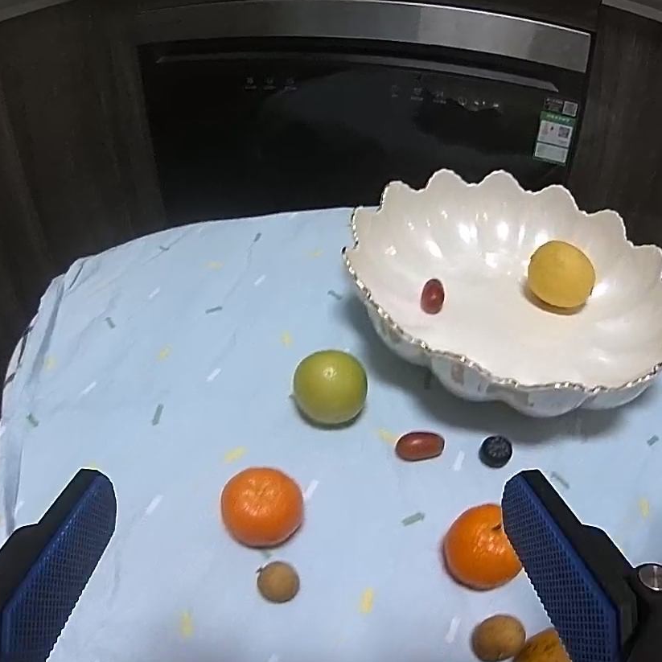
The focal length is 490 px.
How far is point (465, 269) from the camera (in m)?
0.440
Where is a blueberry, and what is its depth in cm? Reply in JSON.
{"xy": [495, 450], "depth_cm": 29.5}
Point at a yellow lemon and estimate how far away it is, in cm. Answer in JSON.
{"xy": [560, 273], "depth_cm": 37.2}
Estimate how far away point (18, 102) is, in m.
0.468
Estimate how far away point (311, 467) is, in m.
0.303
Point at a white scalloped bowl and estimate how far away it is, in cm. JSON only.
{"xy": [540, 352], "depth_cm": 36.1}
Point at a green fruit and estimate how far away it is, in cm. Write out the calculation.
Position in the image: (329, 387)
Endpoints: (329, 350), (329, 428)
Apparent span = 428 − 350 = 78 px
Physical span ≈ 5.0 cm
Depth = focal length × physical span / apparent span = 490 × 5.0 / 78 = 31.4 cm
